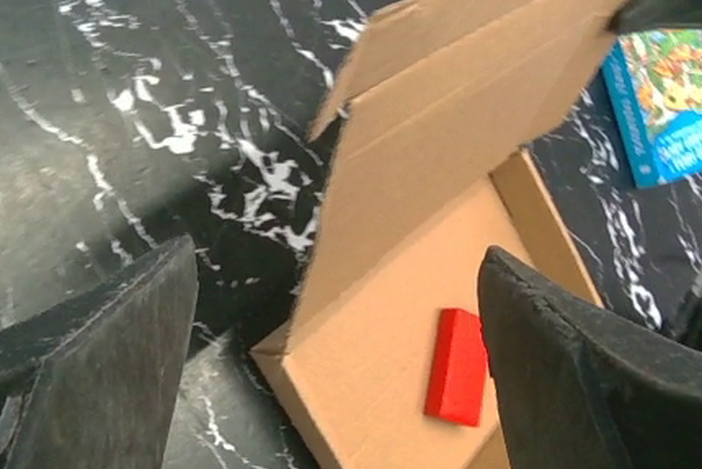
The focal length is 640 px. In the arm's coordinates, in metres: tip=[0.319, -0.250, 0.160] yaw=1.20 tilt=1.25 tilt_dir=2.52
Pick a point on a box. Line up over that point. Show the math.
Box: at (470, 67)
Spot straight below the gripper: (122, 305)
Offset right in the picture ≈ 0.075 m
Offset up in the picture ≈ 0.080 m
Picture right, in the arm's axes = (cos(yaw), sin(yaw)) = (cos(1.20), sin(1.20)) = (0.362, 0.932)
Picture up, in the arm's axes = (-sin(yaw), cos(yaw)) = (-0.932, 0.362)
Move = offset right × picture right + offset up × picture up = 0.075 × (0.362, 0.932) + 0.080 × (-0.932, 0.362) = (-0.047, 0.099) m
Target = tip + move = (0.319, -0.250) + (-0.047, 0.099) = (0.272, -0.151) m
Length of the move = √((-0.047)² + 0.099²) = 0.110 m
Lined up to begin with (within 0.02 m)? 0.110 ≥ 0.02, so no
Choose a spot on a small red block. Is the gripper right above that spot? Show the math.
Small red block: at (459, 360)
Spot straight below the gripper: (122, 305)
Offset right in the picture ≈ 0.178 m
Offset up in the picture ≈ -0.019 m
Picture right, in the arm's axes = (cos(yaw), sin(yaw)) = (cos(1.20), sin(1.20)) = (0.362, 0.932)
Picture up, in the arm's axes = (-sin(yaw), cos(yaw)) = (-0.932, 0.362)
Move = offset right × picture right + offset up × picture up = 0.178 × (0.362, 0.932) + (-0.019) × (-0.932, 0.362) = (0.082, 0.159) m
Target = tip + move = (0.319, -0.250) + (0.082, 0.159) = (0.401, -0.091) m
Length of the move = √(0.082² + 0.159²) = 0.179 m
Lined up (within 0.02 m)? 0.179 ≥ 0.02, so no
